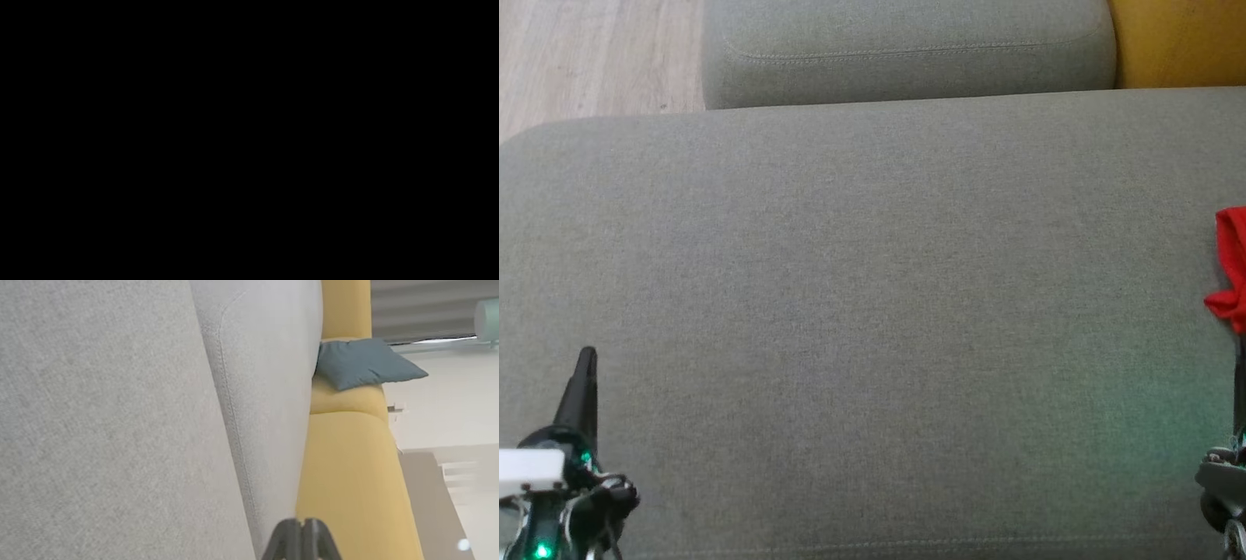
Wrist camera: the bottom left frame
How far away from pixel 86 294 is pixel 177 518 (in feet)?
0.480

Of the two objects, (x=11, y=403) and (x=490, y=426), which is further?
(x=490, y=426)

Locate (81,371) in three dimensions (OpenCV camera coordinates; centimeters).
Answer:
(-8.1, -2.3, 22.6)

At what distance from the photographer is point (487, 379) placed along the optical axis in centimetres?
268.3

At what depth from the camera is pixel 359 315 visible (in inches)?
110.09

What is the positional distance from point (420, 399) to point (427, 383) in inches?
11.55

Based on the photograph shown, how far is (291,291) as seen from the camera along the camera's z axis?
1.247 m

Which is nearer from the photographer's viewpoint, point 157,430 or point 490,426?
point 157,430

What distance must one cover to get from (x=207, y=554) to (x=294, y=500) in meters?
0.691

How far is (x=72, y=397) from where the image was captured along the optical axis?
21.6 centimetres

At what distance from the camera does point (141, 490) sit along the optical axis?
0.258m

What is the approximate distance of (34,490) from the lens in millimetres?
183

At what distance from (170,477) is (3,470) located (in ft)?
0.446

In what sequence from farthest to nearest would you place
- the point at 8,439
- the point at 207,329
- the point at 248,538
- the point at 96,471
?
1. the point at 207,329
2. the point at 248,538
3. the point at 96,471
4. the point at 8,439

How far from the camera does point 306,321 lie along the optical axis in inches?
62.72

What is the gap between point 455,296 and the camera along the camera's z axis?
11.563 ft

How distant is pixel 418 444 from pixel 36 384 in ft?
6.749

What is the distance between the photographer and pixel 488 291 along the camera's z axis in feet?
11.370

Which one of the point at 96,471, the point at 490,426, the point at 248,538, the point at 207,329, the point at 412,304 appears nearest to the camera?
the point at 96,471

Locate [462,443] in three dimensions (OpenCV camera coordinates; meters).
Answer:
(1.024, 0.107, 1.973)

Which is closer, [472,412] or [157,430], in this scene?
[157,430]

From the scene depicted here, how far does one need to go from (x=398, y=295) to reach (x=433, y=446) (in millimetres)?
2003

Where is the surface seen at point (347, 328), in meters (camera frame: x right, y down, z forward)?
(0.627, -0.577, 2.816)
